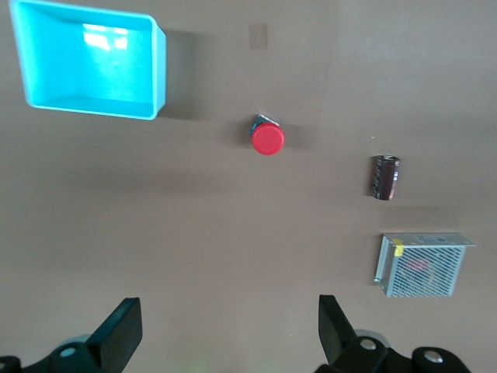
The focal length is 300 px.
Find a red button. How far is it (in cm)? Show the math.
Location: (267, 138)
Opposite edges: (251, 128), (283, 145)
Apparent size = √((283 − 251)² + (145 − 128)²) = 36 px
Physical size ≈ 4.5 cm
Depth = focal length × physical size / apparent size = 300 × 4.5 / 36 = 37.5 cm
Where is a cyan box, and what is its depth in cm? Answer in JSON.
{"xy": [85, 67], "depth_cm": 40.1}
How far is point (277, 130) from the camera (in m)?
0.366
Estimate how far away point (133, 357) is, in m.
0.605
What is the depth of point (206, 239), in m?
0.504
